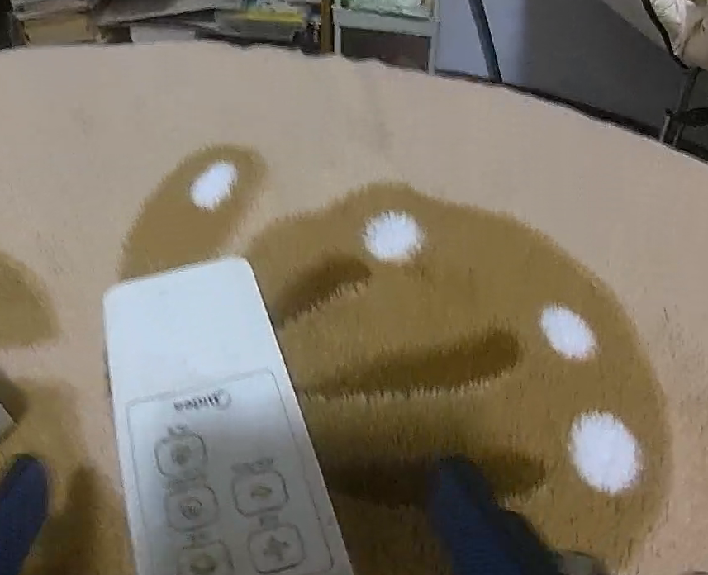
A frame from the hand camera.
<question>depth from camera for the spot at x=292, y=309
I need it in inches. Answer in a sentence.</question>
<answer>The distance between the camera and the spot at x=292, y=309 comes out to 6.2 inches.</answer>
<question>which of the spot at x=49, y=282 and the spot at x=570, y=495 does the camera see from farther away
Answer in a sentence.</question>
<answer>Between the spot at x=570, y=495 and the spot at x=49, y=282, the one that lies farther from the camera is the spot at x=49, y=282.</answer>
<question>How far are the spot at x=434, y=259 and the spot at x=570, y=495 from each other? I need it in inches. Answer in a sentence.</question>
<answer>Going straight from the spot at x=434, y=259 to the spot at x=570, y=495 covers 3.6 inches.</answer>
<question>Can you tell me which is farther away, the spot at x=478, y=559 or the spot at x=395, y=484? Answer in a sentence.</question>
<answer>Depth comparison of the spot at x=478, y=559 and the spot at x=395, y=484: the farther is the spot at x=395, y=484.</answer>
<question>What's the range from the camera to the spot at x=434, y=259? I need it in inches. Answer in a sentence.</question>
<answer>In this image, the depth of the spot at x=434, y=259 is roughly 7.1 inches.</answer>
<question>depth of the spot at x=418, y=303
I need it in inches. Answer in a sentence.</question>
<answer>The camera sees the spot at x=418, y=303 at a depth of 6.5 inches.</answer>
